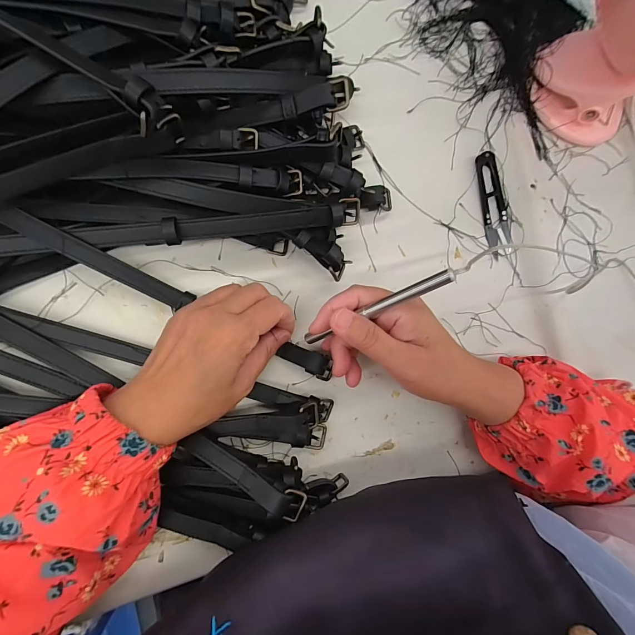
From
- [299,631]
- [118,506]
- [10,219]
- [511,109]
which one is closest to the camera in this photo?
[299,631]

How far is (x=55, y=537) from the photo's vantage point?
0.590ft

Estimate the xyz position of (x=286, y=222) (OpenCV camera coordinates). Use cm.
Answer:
(-2.4, -7.5, 26.1)

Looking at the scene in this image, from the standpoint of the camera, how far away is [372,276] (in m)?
0.311

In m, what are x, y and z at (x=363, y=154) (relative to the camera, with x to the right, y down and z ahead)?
(0.044, -0.156, 0.316)

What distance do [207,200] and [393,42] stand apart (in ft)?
0.803

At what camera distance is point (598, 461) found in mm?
236

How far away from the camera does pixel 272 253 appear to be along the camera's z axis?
11.74 inches

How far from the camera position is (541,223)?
1.053 feet

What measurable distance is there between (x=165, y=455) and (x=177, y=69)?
0.260 meters

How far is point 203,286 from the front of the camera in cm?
28.5

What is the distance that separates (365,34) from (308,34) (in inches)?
3.39

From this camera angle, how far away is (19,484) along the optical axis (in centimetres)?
18.8

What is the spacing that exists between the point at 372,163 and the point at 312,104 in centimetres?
8.5

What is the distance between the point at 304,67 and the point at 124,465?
335mm

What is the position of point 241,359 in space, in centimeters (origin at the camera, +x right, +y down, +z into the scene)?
(-5.3, 2.9, 22.9)

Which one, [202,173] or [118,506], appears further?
[202,173]

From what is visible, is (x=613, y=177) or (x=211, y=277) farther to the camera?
(x=613, y=177)

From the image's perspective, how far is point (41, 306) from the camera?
0.871 feet

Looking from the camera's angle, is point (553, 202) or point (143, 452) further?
point (553, 202)

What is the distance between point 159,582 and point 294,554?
0.136 metres

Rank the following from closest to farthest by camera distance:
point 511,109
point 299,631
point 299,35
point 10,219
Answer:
1. point 299,631
2. point 10,219
3. point 299,35
4. point 511,109

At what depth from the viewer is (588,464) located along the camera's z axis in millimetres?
239
